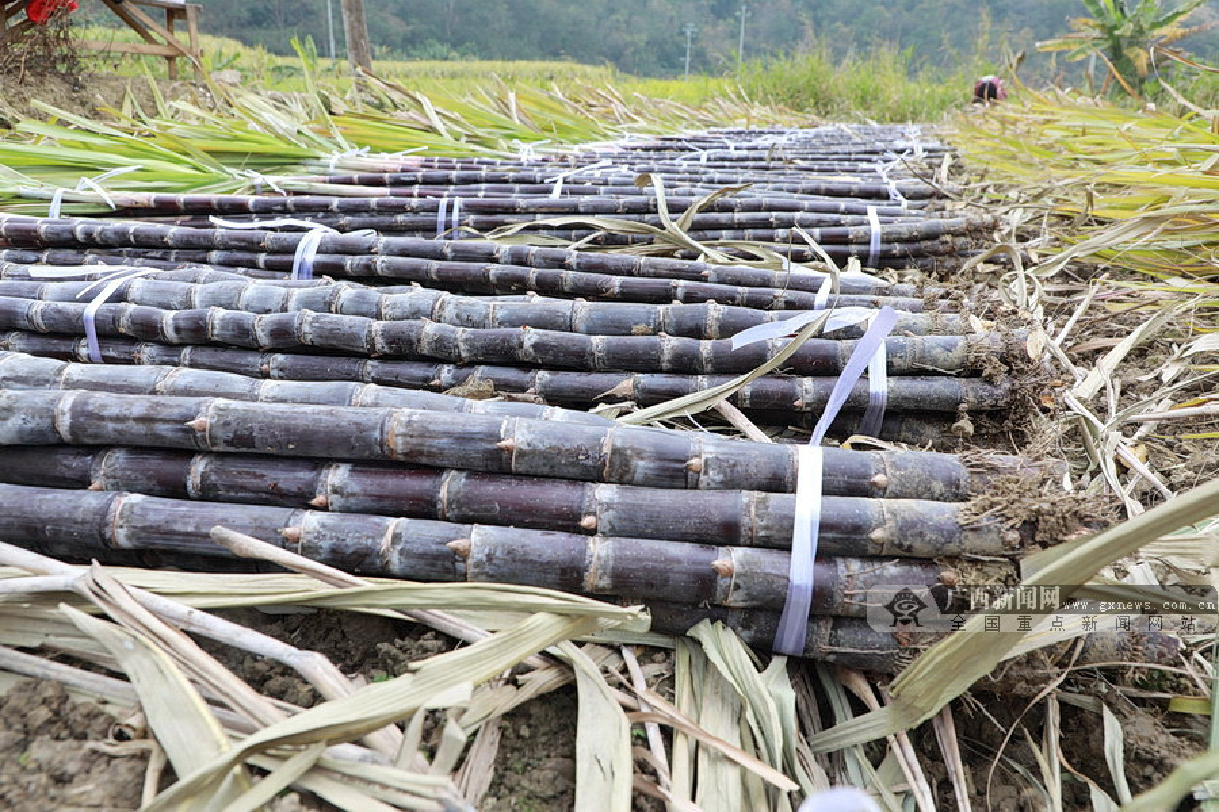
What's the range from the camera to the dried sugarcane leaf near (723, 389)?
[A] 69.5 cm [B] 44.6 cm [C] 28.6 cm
[A]
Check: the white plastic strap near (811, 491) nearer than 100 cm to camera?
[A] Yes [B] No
[A]
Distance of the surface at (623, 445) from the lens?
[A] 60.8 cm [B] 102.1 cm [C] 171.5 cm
[A]
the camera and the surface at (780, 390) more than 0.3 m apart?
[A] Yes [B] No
[A]
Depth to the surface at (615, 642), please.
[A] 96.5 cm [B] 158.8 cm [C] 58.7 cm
[C]
